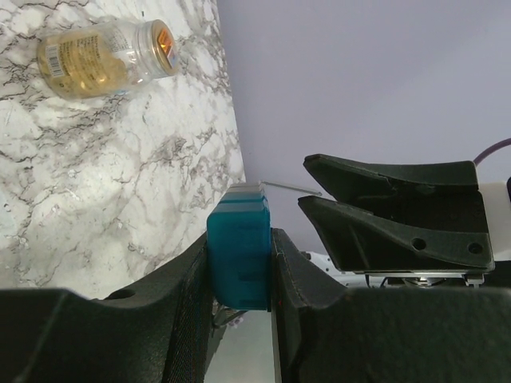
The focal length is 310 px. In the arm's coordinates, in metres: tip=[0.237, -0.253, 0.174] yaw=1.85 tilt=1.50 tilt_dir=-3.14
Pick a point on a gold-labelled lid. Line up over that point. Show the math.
Gold-labelled lid: pixel (164, 43)
Spot straight below the gripper: left of the picture
Offset right in the picture ≈ 0.005 m
Offset up in the picture ≈ 0.152 m
Picture right, in the arm's axes = (cos(yaw), sin(yaw)) = (cos(1.85), sin(1.85)) = (-0.276, 0.961)
Picture up, in the arm's axes = (-sin(yaw), cos(yaw)) = (-0.961, -0.276)
Move = offset right * picture right + offset up * picture up = 0.005 * (-0.276, 0.961) + 0.152 * (-0.961, -0.276) = (-0.147, -0.037) m
Target = tip + move = (0.237, -0.253) + (-0.147, -0.037) = (0.090, -0.290) m
Distance to move = sqrt((-0.147)^2 + (-0.037)^2) = 0.152 m
Lined up before moving (within 0.02 m)? 0.152 >= 0.02, so no
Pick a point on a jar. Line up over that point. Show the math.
Jar: pixel (116, 56)
Spot straight below the gripper: left of the picture
Offset right in the picture ≈ -0.005 m (measured in the arm's xy plane; from this camera angle, the point appears right of the landing spot)
Offset up in the picture ≈ 0.138 m
Picture right, in the arm's axes = (cos(yaw), sin(yaw)) = (cos(1.85), sin(1.85)) = (-0.276, 0.961)
Picture up, in the arm's axes = (-sin(yaw), cos(yaw)) = (-0.961, -0.276)
Move = offset right * picture right + offset up * picture up = -0.005 * (-0.276, 0.961) + 0.138 * (-0.961, -0.276) = (-0.131, -0.043) m
Target = tip + move = (0.237, -0.253) + (-0.131, -0.043) = (0.106, -0.296) m
Distance to move = sqrt((-0.131)^2 + (-0.043)^2) = 0.138 m
Lined up before moving (within 0.02 m)? 0.138 >= 0.02, so no
